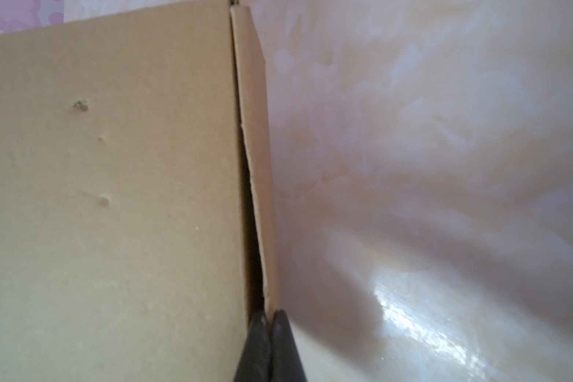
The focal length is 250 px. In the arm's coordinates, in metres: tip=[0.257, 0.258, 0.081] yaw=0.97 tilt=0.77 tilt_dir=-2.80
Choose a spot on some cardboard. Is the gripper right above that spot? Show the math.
Cardboard: pixel (95, 169)
Going straight down, the gripper lands at: (338, 268)
Gap right in the image ≈ -0.059 m
Gap up in the image ≈ 0.056 m
Image right, in the arm's axes = (cos(yaw), sin(yaw)) = (cos(0.97), sin(0.97)) = (0.565, 0.825)
Image up, in the arm's axes = (-sin(yaw), cos(yaw)) = (-0.825, 0.565)
Move = gap right × image right + gap up × image up = -0.059 × (0.565, 0.825) + 0.056 × (-0.825, 0.565) = (-0.080, -0.017) m
Goal = tip + move = (0.257, 0.258) + (-0.080, -0.017) = (0.177, 0.241) m
Distance to move = √((-0.080)² + (-0.017)²) = 0.082 m
Lined up (within 0.02 m)? 0.082 ≥ 0.02, so no
